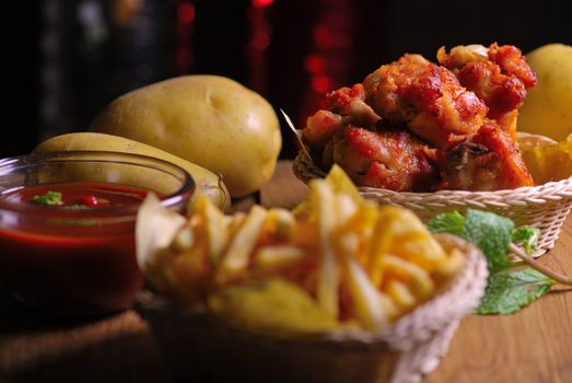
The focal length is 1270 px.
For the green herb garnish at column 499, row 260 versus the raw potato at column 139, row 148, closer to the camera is the green herb garnish.
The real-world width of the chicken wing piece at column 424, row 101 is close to 4 centimetres.
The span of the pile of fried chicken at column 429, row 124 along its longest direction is 12 centimetres.
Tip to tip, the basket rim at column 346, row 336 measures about 15 centimetres.
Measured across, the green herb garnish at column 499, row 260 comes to 6 centimetres.
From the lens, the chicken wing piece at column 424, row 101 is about 70 centimetres away.
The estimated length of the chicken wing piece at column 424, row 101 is 7 centimetres.
